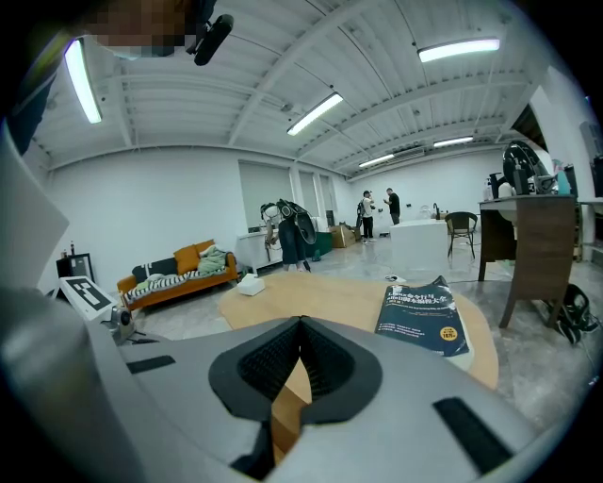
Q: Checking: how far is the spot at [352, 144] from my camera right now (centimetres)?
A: about 335 centimetres
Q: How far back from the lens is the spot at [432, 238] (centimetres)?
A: about 135 centimetres
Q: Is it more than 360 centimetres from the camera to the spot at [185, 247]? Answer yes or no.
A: no
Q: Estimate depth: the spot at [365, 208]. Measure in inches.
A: about 164 inches
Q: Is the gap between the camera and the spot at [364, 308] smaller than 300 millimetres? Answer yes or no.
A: no
